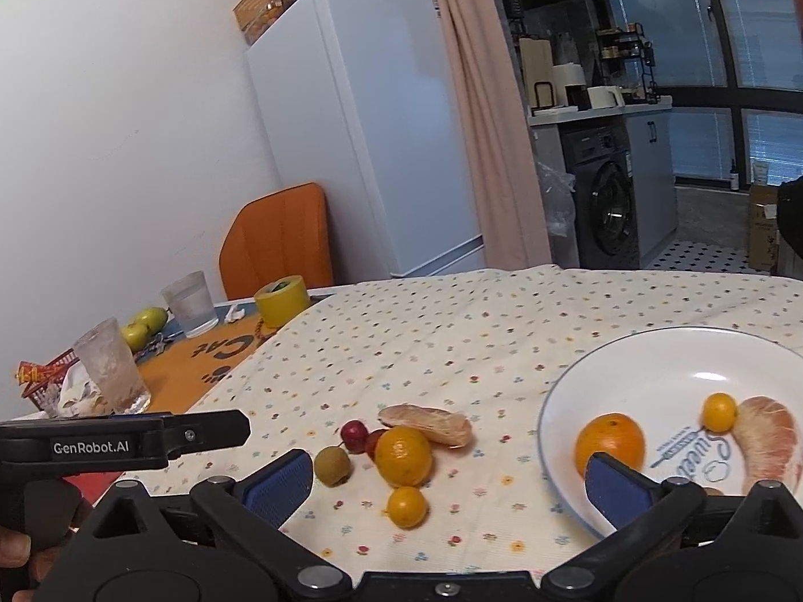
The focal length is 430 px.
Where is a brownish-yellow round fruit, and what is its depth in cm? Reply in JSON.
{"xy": [401, 453], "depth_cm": 26.4}
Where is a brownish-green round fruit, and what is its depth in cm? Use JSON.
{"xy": [331, 463], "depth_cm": 28.6}
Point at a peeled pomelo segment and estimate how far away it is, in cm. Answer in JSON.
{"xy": [767, 434], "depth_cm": 20.2}
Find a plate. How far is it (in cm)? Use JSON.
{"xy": [656, 378], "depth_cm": 28.4}
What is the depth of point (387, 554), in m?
0.231
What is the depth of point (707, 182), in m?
2.177
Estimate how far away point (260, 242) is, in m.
1.223
